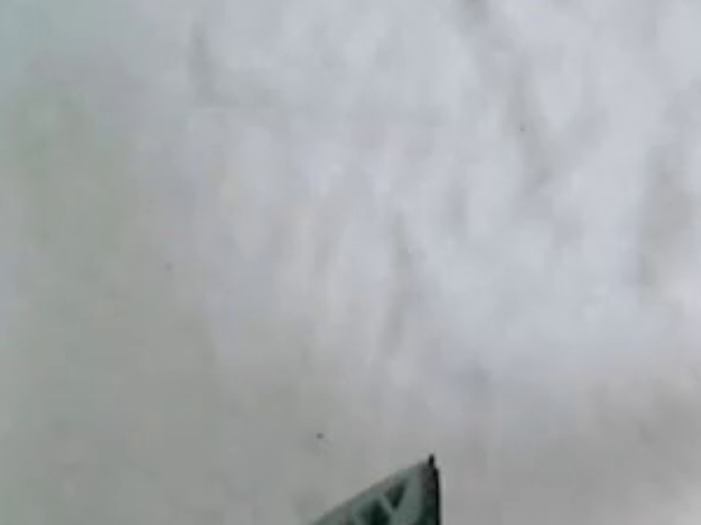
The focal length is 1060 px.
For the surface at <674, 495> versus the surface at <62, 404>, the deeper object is the surface at <62, 404>.
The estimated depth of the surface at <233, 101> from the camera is 19 cm.
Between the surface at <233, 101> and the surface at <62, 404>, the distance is 6 cm.
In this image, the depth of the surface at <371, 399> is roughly 17 cm.
